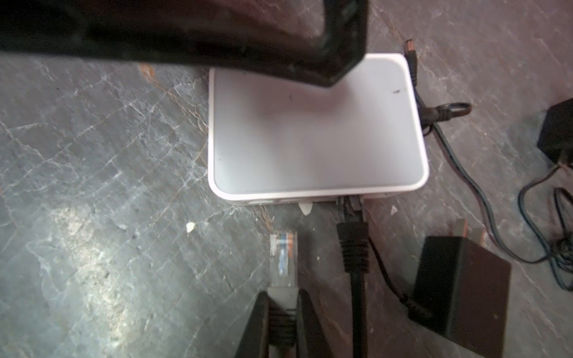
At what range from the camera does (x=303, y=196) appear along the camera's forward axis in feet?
0.32

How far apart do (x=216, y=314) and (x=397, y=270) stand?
106 mm

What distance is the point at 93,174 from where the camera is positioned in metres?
0.10

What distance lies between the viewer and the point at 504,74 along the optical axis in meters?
0.20

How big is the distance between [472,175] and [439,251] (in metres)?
0.07

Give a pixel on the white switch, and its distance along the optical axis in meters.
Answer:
(315, 134), 0.104 meters

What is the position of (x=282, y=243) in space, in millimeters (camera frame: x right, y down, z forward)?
(-2, 26, 95)

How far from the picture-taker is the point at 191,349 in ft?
0.33

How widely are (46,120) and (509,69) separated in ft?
1.13

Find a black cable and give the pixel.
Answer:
[353, 252]

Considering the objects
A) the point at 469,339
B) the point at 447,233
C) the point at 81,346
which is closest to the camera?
the point at 81,346

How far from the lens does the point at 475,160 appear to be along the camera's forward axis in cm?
17.2

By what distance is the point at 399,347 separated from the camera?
0.12m

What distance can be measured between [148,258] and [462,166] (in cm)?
21.2

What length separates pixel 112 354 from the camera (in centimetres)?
9.1

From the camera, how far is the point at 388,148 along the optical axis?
106 millimetres

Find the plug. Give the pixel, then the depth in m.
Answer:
(283, 256), 0.094 m

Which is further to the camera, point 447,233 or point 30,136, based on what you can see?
point 447,233

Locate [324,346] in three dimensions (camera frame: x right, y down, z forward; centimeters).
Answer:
(1.1, 4.6, 6.5)

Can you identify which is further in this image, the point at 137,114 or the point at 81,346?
the point at 137,114
